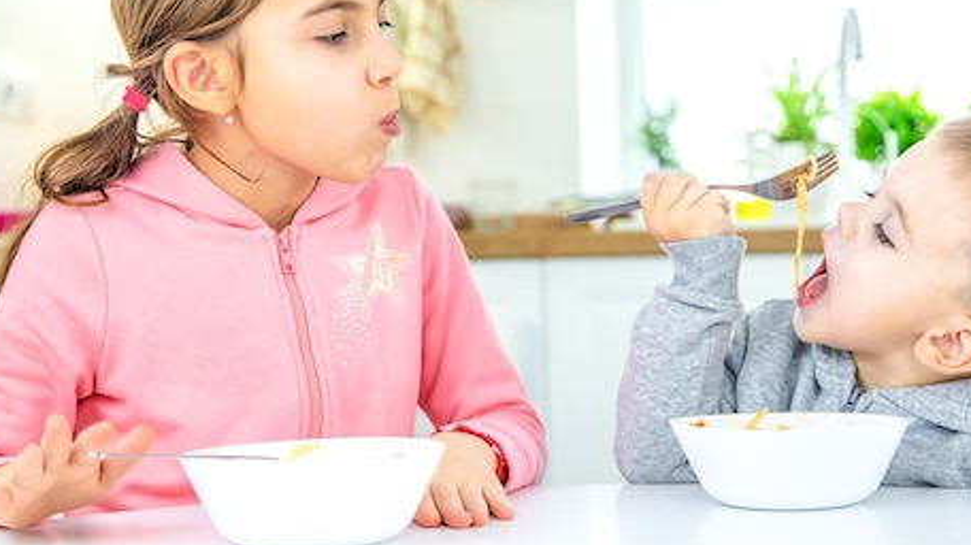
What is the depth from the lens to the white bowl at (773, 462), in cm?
102.6
